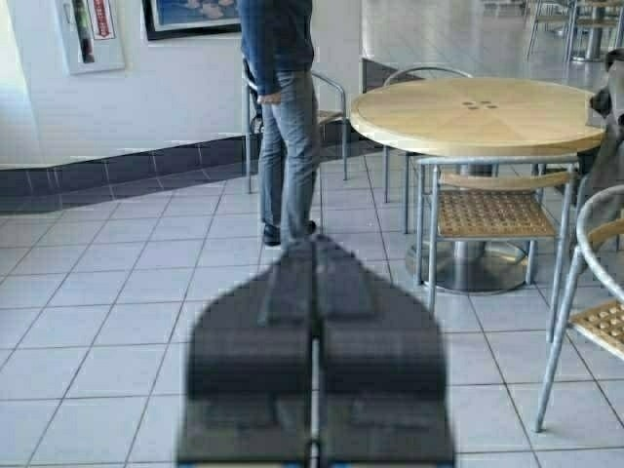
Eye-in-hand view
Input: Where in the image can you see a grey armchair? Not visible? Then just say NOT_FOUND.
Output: 487,210
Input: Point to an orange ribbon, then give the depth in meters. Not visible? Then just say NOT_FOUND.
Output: NOT_FOUND
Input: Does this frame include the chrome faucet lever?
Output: No.
